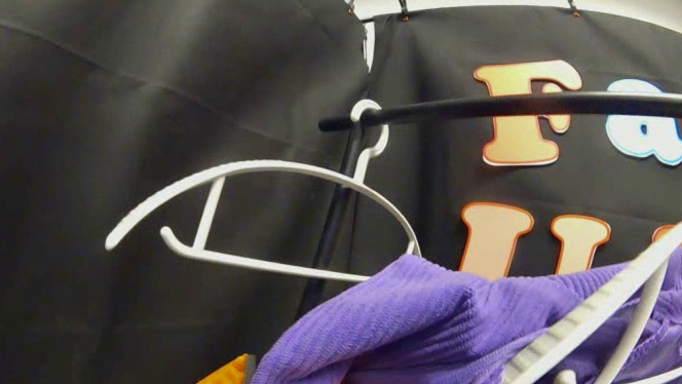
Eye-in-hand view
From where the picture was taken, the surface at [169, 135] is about 0.367 m away.
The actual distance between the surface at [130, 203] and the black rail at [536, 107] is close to 0.416 m.
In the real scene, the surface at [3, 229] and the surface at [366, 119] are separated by 0.374 m, point to point.
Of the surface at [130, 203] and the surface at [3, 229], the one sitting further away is the surface at [130, 203].
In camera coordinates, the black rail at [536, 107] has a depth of 0.207 m.
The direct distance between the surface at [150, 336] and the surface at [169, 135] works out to 0.304 m.
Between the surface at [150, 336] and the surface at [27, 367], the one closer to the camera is the surface at [27, 367].
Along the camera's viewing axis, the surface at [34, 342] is 0.199 m out.
